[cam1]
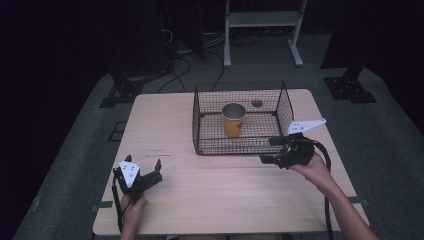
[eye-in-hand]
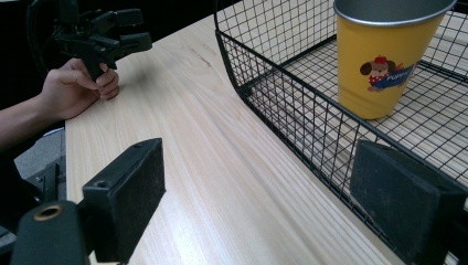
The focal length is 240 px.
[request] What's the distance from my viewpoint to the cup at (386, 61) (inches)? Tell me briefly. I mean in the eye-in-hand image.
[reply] Maybe 8 inches.
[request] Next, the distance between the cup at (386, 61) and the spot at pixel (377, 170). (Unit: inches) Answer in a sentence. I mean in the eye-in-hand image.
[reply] I'd say 6 inches.
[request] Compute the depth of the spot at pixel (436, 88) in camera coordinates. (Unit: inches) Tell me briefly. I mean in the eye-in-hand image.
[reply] Roughly 11 inches from the viewpoint.
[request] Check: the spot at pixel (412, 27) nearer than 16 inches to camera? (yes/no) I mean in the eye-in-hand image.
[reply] yes
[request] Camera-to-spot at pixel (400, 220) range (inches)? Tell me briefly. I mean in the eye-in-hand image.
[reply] 3 inches or so.
